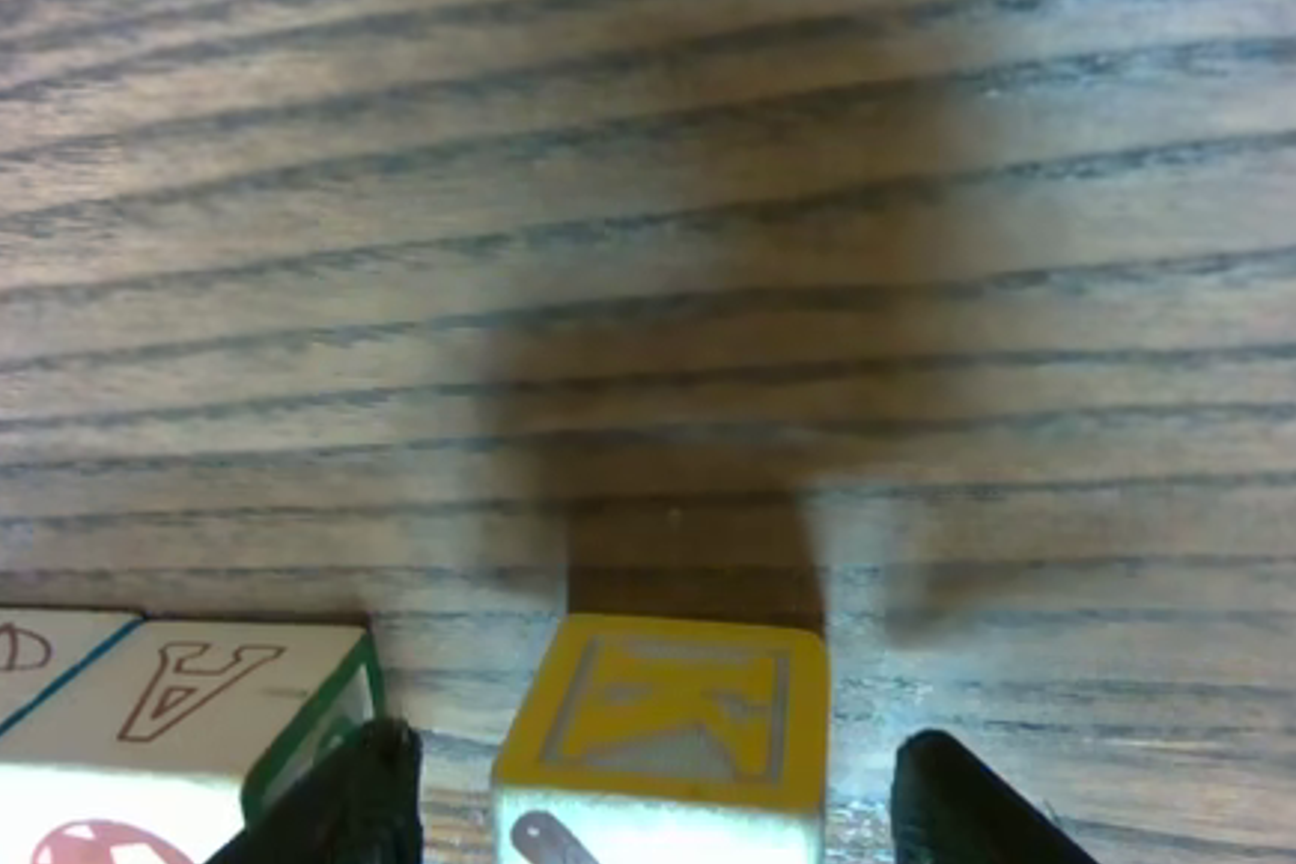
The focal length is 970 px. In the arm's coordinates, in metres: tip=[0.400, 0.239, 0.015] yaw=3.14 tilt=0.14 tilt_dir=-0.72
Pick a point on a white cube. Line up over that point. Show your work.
White cube: at (129, 779)
Where the gripper would land: (683, 777)
Error right in the image ≈ -0.053 m
Error up in the image ≈ 0.001 m
Image right, in the arm's axes = (cos(yaw), sin(yaw)) = (cos(3.14), sin(3.14)) = (-1.000, 0.002)
Image up, in the arm's axes = (-sin(yaw), cos(yaw)) = (-0.002, -1.000)
Move = error right × image right + error up × image up = -0.053 × (-1.000, 0.002) + 0.001 × (-0.002, -1.000) = (0.053, -0.001) m
Target = tip + move = (0.400, 0.239) + (0.053, -0.001) = (0.453, 0.238) m
Length of the move = √(0.053² + (-0.001)²) = 0.053 m
Already lined up (within 0.02 m)? 0.053 ≥ 0.02, so no
